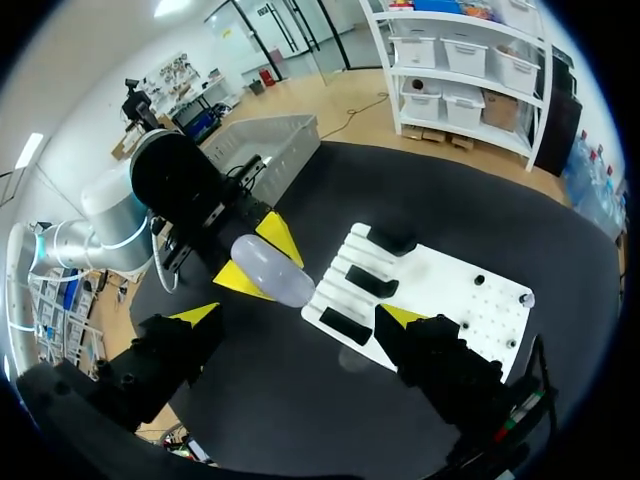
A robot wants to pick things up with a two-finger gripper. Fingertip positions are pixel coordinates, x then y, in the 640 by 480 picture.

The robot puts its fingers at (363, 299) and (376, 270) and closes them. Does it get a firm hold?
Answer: Yes

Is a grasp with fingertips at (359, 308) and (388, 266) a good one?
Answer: Yes

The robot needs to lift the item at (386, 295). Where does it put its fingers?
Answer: [[364, 301], [379, 271]]

